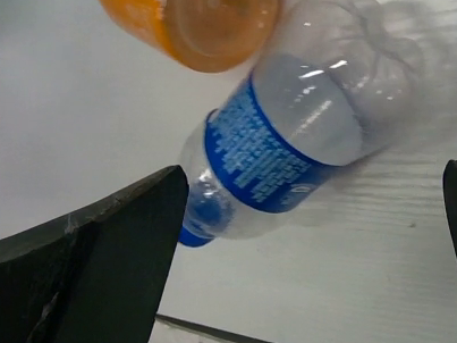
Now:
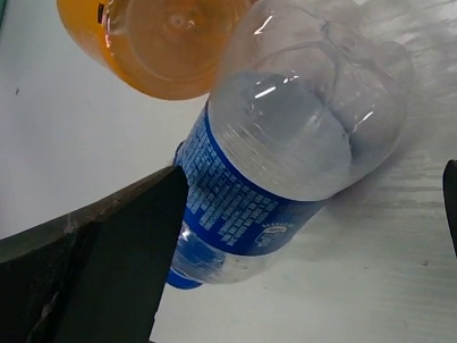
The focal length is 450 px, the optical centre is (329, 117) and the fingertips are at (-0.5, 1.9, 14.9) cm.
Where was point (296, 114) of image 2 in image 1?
[338, 91]
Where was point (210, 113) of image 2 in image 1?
[256, 87]
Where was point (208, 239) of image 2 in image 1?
[240, 196]
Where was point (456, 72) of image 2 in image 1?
[454, 67]
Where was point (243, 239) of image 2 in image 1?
[271, 197]
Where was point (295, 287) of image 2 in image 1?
[289, 250]
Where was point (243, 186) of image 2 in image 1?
[284, 150]
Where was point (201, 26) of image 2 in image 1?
[234, 9]
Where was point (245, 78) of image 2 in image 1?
[292, 61]
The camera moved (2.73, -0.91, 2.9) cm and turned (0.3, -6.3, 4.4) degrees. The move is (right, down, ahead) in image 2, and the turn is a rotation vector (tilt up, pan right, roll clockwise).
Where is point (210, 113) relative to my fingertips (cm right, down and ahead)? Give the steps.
Same point in image 1: (256, 87)
Lens distortion: small
Without the rotation = (256, 87) rotated by (-0.3, 6.3, -4.4) degrees = (304, 93)
Disparity in x = 304 - 210 = 94 px
Pixels from centre = 304 - 329 = -25 px
Depth = (focal length × move right - pixels from centre × move ahead) / disparity = (450 × 2.73 - (-25) × 2.9) / 94 = (1228.5 - (-72.5)) / 94 = 1301 / 94 = 13.8 cm
Right of the camera = (x - centre x) × depth / focal length = (210 - 329) × 13.8 / 450 = -3.6 cm
Down from the camera = (y - centre y) × depth / focal length = (113 - 117) × 13.8 / 450 = -0.1 cm
Offset = (right, down, depth) - fingertips = (-3.6, -0.1, 13.8) - (-0.5, 1.9, 14.9) = (-3.1, -2.0, -1.1) cm
Is that point where the fingertips would close? no
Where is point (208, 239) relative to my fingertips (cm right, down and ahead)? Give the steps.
Same point in image 1: (240, 196)
Lens distortion: small
Without the rotation = (240, 196) rotated by (-0.3, 6.3, -4.4) degrees = (297, 202)
Disparity in x = 297 - 208 = 89 px
Pixels from centre = 297 - 329 = -32 px
Depth = (focal length × move right - pixels from centre × move ahead) / disparity = (450 × 2.73 - (-32) × 2.9) / 89 = (1228.5 - (-92.8)) / 89 = 1321.3 / 89 = 14.8 cm
Right of the camera = (x - centre x) × depth / focal length = (208 - 329) × 14.8 / 450 = -4.0 cm
Down from the camera = (y - centre y) × depth / focal length = (239 - 117) × 14.8 / 450 = 4.0 cm
Offset = (right, down, depth) - fingertips = (-4.0, 4.0, 14.8) - (-0.5, 1.9, 14.9) = (-3.5, 2.1, -0.1) cm
Is that point where the fingertips would close? maybe
